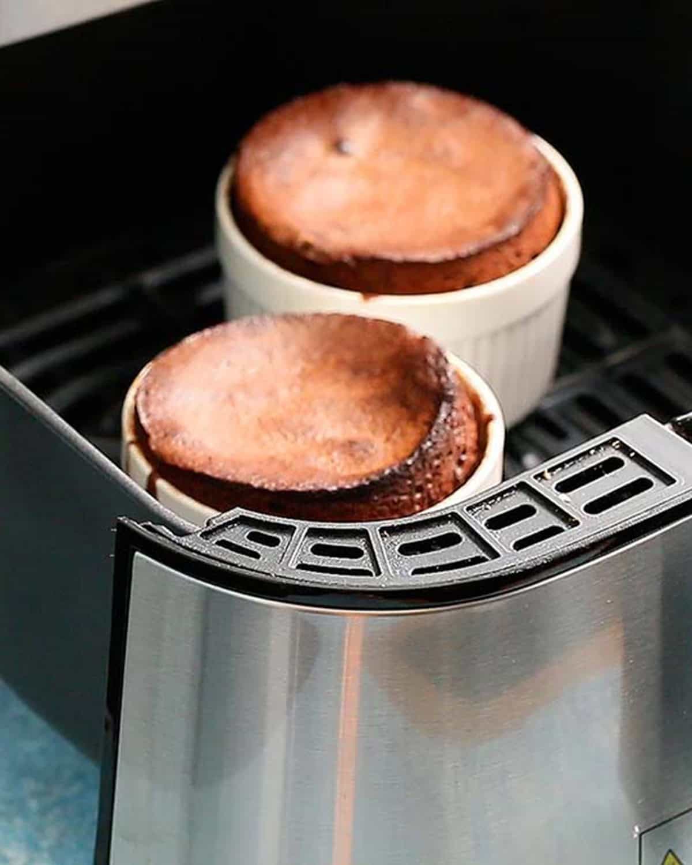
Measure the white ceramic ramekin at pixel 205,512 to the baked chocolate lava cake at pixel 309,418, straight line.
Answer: 4.0 cm
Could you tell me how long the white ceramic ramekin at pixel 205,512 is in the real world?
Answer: 9.0 cm
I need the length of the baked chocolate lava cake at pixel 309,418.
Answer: 8.2 cm
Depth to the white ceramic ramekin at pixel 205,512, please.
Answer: 63.6 cm
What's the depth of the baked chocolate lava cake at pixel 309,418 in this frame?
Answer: 66.0 cm
